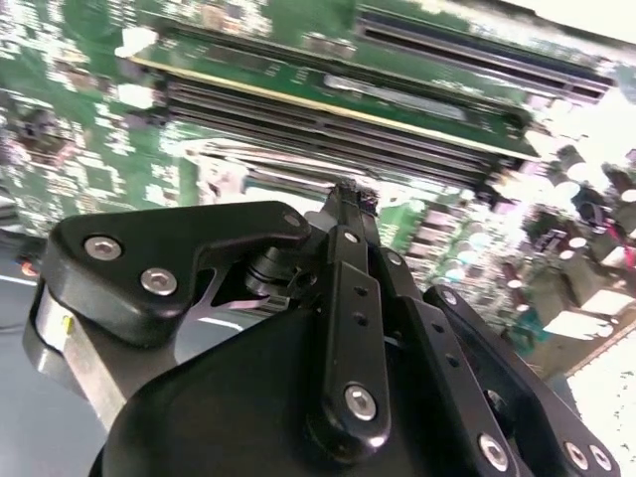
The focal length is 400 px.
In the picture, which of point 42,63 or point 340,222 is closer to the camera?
point 340,222

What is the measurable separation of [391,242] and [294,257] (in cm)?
10.3

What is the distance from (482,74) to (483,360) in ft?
0.313

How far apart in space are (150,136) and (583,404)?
0.794 feet

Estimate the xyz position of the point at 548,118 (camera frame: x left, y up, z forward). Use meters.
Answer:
(-0.089, 0.045, 0.150)

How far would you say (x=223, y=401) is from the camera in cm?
6.1

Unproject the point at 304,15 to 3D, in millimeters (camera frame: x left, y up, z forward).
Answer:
(4, 76, 134)

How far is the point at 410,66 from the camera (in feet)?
0.466

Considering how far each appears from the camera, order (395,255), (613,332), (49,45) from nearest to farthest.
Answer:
1. (395,255)
2. (49,45)
3. (613,332)

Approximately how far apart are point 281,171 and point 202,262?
94mm

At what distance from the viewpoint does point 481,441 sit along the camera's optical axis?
64mm

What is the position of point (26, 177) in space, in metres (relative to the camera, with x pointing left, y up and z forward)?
(0.146, 0.030, 0.196)

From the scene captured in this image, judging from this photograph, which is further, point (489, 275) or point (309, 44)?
point (489, 275)

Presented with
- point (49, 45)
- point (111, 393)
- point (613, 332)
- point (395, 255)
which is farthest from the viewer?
point (613, 332)

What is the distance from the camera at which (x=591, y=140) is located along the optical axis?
0.508 ft

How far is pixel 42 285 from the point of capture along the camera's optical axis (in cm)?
7.4

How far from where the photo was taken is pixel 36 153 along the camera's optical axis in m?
0.167

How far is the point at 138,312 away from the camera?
66 millimetres

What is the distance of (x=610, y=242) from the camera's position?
175mm

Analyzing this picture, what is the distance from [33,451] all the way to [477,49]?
25.3 cm

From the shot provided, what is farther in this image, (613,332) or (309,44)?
(613,332)

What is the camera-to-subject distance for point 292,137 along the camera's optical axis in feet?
0.533

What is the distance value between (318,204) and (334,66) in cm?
6.1
